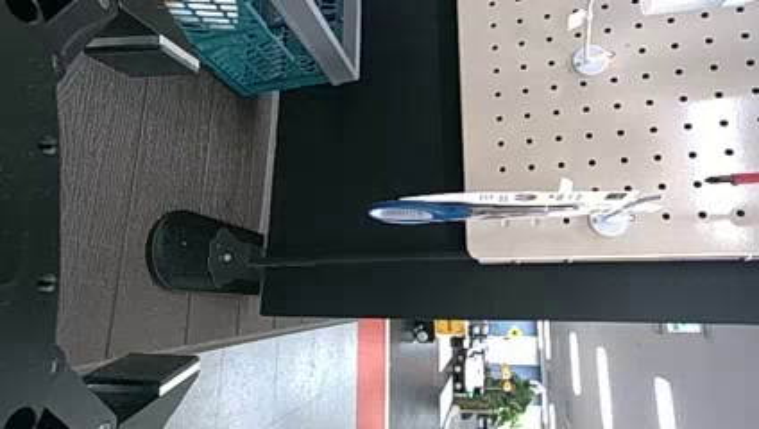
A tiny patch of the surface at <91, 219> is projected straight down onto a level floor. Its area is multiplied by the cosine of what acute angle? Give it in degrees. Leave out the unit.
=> 0
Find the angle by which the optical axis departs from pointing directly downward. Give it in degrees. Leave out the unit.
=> 71
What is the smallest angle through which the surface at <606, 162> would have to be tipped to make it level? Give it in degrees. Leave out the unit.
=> 88
